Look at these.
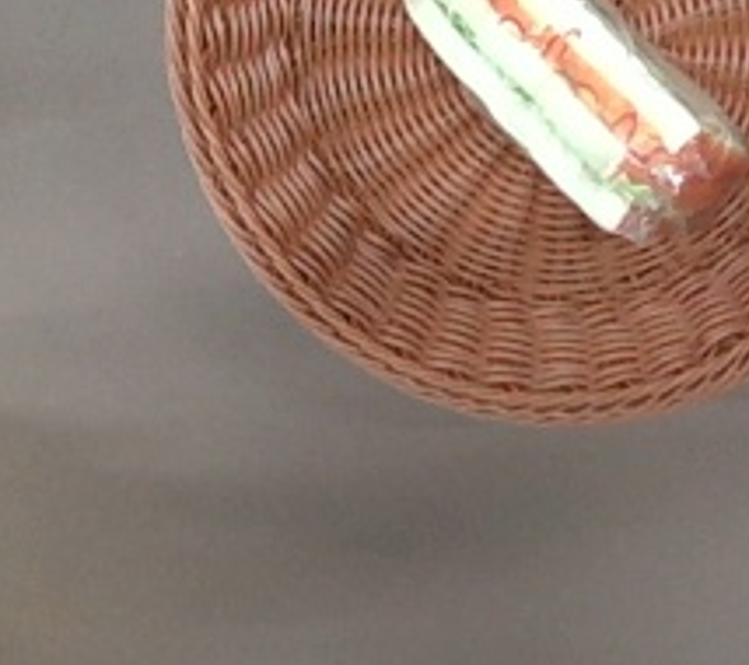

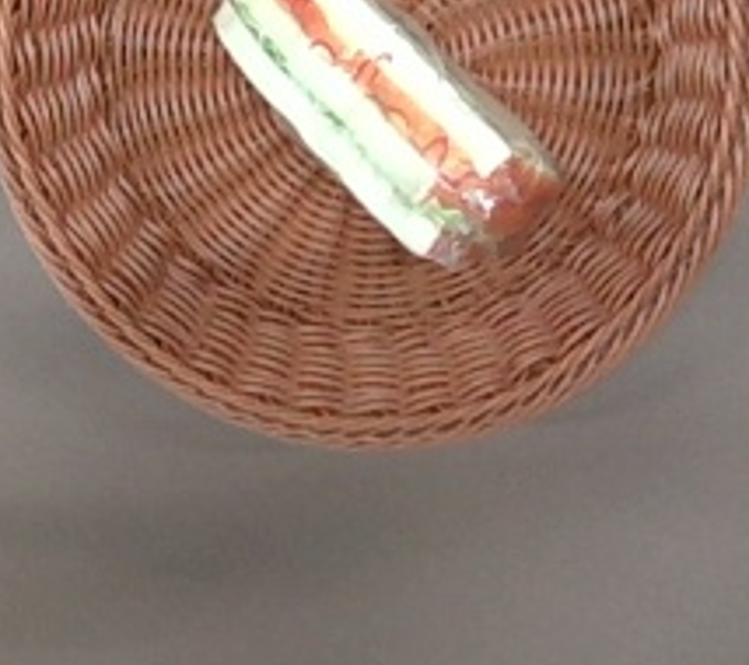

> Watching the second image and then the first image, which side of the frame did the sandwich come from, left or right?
left
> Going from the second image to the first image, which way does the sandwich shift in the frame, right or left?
right
